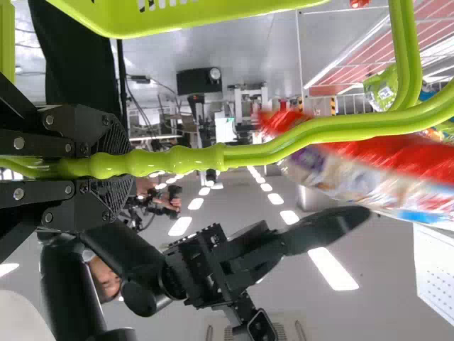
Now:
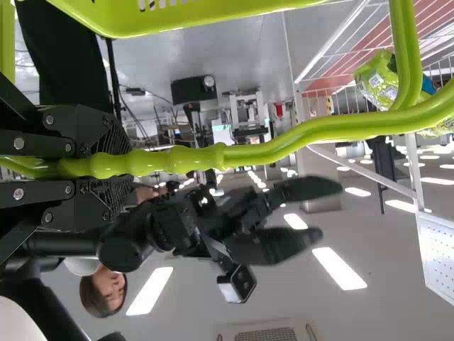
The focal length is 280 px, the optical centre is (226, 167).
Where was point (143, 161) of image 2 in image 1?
moved
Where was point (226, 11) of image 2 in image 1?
moved
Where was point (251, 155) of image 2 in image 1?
moved
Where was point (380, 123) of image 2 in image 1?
moved
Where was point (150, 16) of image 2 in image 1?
moved
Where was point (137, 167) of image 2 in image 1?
moved
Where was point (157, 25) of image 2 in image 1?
moved
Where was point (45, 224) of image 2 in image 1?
on the gripper
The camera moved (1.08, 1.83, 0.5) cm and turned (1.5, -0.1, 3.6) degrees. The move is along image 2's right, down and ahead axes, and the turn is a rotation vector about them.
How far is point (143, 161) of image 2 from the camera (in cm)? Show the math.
In image 1: it moved, so can't triangulate
Estimated depth ≈ 15.1 cm
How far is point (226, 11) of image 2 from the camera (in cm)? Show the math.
In image 1: it moved, so can't triangulate
Estimated depth ≈ 27.1 cm
